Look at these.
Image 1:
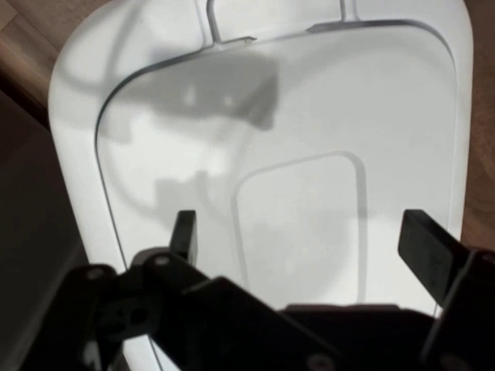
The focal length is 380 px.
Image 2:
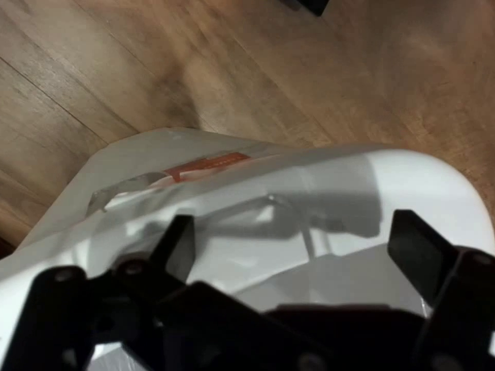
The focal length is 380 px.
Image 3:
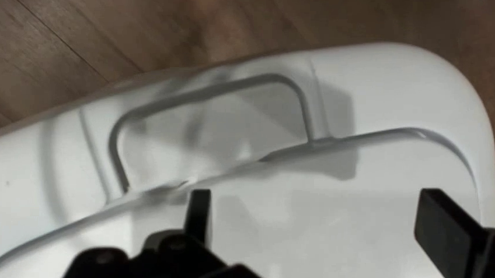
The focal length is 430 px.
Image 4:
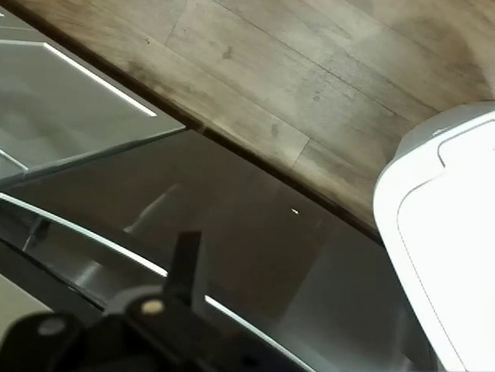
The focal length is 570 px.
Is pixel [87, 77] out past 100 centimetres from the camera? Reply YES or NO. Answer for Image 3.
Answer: NO.
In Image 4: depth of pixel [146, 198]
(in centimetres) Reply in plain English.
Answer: In camera coordinates, pixel [146, 198] has a depth of 88.1 centimetres.
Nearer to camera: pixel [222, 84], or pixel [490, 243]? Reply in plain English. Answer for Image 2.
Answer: Between pixel [490, 243] and pixel [222, 84], the nearer to the camera turns out to be pixel [490, 243].
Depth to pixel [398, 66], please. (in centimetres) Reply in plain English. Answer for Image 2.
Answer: Relative to the camera, pixel [398, 66] sits at a depth of 82.7 centimetres.
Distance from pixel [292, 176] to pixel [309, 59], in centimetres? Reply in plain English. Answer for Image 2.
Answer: The estimated distance from pixel [292, 176] to pixel [309, 59] is 63.8 centimetres.
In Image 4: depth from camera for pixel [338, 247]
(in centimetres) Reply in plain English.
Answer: The distance from the camera to pixel [338, 247] is 111.4 centimetres.
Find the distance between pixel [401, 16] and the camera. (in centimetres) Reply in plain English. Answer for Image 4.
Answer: In camera coordinates, pixel [401, 16] has a depth of 124.4 centimetres.
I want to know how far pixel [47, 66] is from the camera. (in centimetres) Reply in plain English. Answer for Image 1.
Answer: Pixel [47, 66] lies at roughly 72.1 centimetres from the camera.
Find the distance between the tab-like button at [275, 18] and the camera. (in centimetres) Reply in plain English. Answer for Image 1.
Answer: The camera sees the tab-like button at [275, 18] at a depth of 23.7 centimetres.
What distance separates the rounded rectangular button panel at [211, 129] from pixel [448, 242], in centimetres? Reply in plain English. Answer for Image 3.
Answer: A straight line from the rounded rectangular button panel at [211, 129] to pixel [448, 242] would be 10.0 centimetres long.
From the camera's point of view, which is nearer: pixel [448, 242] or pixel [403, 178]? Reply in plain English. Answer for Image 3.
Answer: Measured from the camera, the closer of pixel [448, 242] and pixel [403, 178] is pixel [448, 242].
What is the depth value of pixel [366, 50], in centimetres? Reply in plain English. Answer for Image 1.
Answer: The depth of pixel [366, 50] is 25.6 centimetres.
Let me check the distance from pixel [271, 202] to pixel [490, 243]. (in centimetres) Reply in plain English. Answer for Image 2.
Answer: The real-world distance between pixel [271, 202] and pixel [490, 243] is approximately 12.9 centimetres.
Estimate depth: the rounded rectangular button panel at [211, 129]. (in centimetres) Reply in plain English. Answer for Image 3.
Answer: The range from the camera to the rounded rectangular button panel at [211, 129] is 18.4 centimetres.
